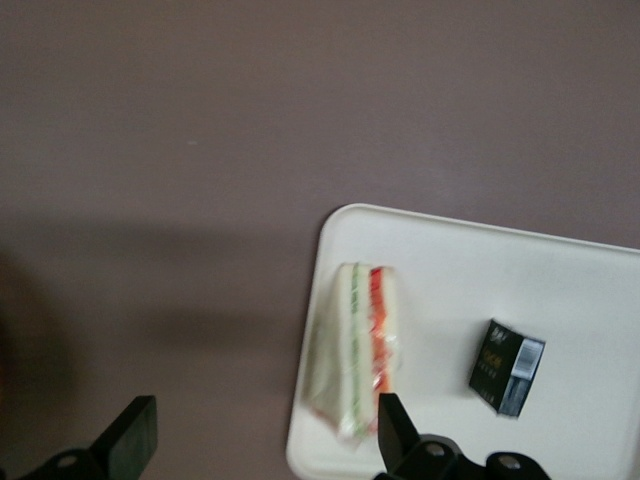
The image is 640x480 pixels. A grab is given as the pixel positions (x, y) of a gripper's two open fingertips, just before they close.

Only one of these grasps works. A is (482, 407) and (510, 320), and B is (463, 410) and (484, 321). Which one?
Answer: A

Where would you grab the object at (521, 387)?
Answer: [[487, 410], [516, 320]]

